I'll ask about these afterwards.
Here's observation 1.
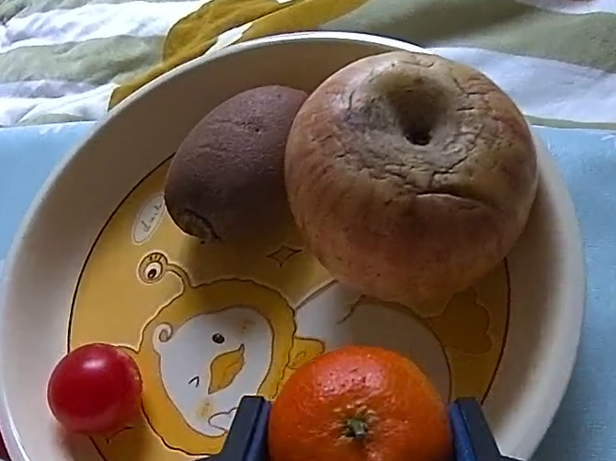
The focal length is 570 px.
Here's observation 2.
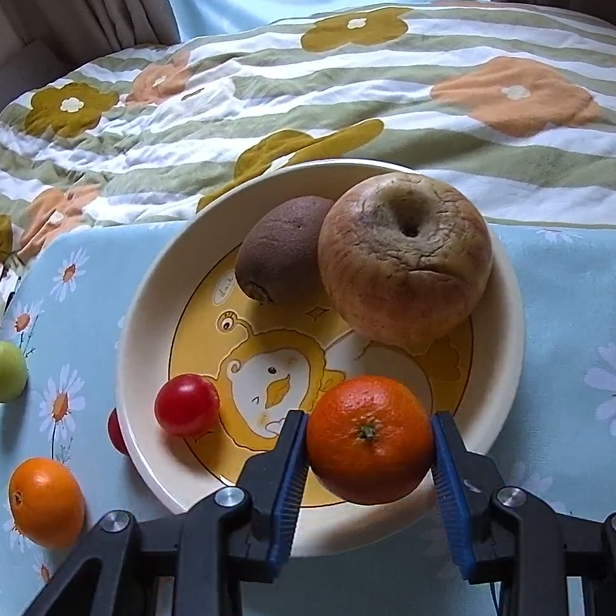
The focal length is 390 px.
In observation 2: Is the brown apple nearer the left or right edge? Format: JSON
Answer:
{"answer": "right"}
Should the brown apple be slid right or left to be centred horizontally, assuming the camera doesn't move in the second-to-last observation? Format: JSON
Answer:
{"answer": "left"}
